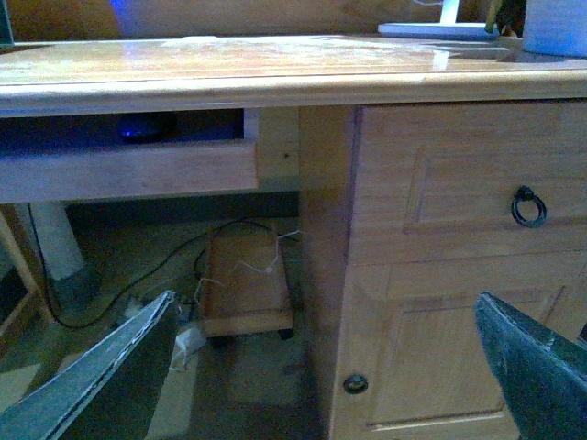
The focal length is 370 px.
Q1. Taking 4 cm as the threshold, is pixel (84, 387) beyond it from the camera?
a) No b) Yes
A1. b

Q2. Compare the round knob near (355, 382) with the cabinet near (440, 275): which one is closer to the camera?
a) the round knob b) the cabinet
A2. b

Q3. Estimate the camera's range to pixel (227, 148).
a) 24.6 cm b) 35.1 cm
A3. b

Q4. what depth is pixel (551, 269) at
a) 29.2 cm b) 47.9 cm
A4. b

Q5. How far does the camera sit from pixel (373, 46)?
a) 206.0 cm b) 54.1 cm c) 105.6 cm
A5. b

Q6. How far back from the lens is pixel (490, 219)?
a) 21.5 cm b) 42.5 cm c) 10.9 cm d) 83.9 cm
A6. b

